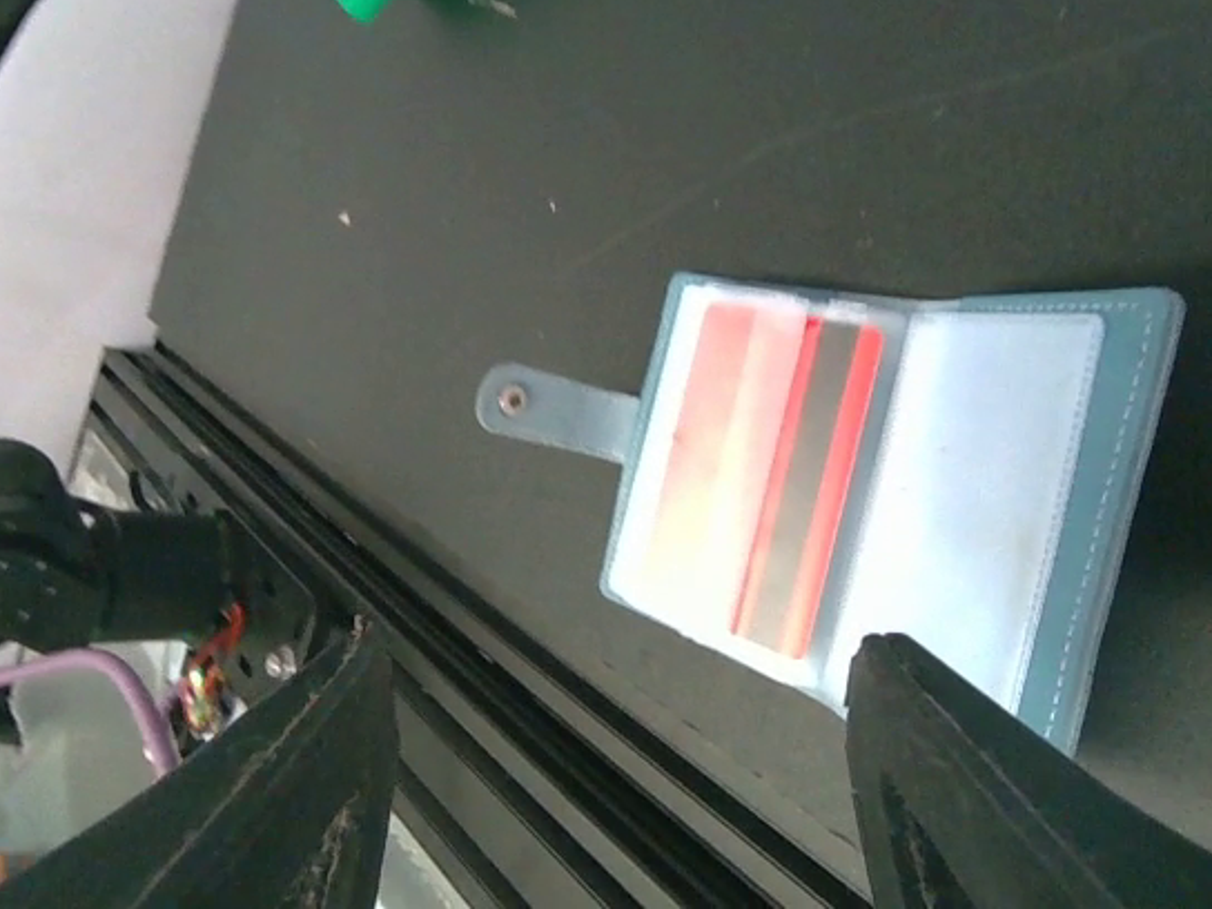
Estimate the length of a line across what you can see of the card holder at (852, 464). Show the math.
True span ≈ 9.8 cm
Edges: (775, 678), (839, 295)
Span in pixels = √((839 − 775)² + (678 − 295)²) = 388 px
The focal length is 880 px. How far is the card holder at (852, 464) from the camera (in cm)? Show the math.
Distance from the camera = focal length × true span ÷ span in pixels = 880 × 9.8 ÷ 388 = 22.2 cm
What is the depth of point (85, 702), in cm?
57.0
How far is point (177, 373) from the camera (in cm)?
58.6
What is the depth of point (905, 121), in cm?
23.4
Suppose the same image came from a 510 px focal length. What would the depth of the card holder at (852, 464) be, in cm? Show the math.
Distance from the camera = focal length × true span ÷ span in pixels = 510 × 9.8 ÷ 388 = 12.9 cm
